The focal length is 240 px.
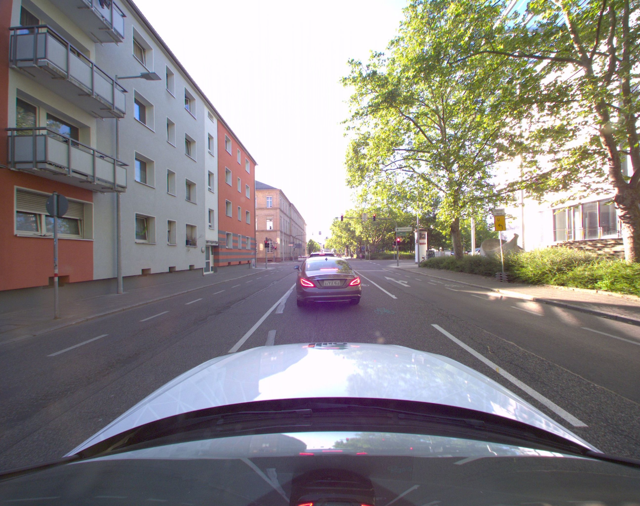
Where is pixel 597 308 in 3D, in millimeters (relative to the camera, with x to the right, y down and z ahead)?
(7031, 1444, 6155)

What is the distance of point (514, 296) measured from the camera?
8337 mm

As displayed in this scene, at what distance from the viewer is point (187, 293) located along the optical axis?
413 inches

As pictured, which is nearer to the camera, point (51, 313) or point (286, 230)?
point (51, 313)

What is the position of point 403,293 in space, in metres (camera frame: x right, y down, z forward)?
(2.98, 1.55, 9.01)

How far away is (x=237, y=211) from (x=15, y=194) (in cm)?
1631

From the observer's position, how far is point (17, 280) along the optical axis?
6573 mm

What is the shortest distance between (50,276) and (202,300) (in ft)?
14.3

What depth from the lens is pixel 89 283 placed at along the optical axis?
8744 mm

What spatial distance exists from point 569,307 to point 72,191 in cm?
1578

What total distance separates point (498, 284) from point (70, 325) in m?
15.0

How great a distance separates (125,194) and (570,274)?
58.0ft

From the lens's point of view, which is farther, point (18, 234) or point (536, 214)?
point (536, 214)

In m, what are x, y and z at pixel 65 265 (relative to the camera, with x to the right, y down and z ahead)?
(-8.42, 0.45, 7.77)

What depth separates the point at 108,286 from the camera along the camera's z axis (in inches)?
372

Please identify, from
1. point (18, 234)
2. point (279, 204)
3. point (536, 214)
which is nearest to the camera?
point (18, 234)

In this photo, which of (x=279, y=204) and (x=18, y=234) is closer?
(x=18, y=234)

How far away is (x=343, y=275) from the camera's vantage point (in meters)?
6.34

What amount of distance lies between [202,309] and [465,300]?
8136mm

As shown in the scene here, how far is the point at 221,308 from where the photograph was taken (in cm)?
716

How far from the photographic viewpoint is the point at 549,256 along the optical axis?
989 cm

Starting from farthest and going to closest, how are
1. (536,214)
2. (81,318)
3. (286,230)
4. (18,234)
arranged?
(286,230)
(536,214)
(18,234)
(81,318)

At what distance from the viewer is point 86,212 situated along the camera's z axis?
8.72 m
